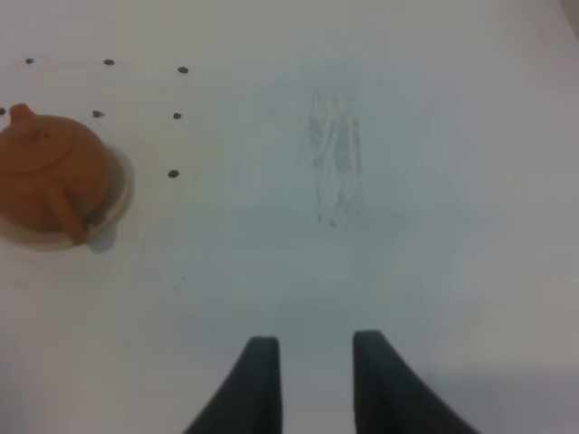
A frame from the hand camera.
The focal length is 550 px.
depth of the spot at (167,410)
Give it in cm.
About 34.8 centimetres.
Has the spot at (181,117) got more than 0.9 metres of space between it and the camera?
nope
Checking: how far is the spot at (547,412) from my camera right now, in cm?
The camera is 35.6 centimetres from the spot at (547,412).
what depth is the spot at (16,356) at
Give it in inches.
The spot at (16,356) sits about 14.3 inches away.
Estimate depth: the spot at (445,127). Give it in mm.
I'd say 499 millimetres.
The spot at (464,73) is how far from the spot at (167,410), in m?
It comes to 0.408 metres.
